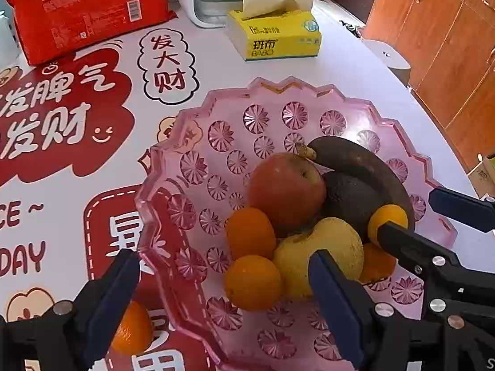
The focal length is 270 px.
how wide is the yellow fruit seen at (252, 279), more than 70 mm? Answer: no
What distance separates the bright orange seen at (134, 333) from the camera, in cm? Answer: about 16.6 cm
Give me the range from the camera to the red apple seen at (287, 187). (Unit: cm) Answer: about 20.9 cm
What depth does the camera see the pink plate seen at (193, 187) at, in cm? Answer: about 22.7 cm
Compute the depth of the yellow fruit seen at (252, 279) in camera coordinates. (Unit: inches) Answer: about 6.6 in
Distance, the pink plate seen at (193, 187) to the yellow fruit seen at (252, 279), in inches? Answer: about 3.7 in
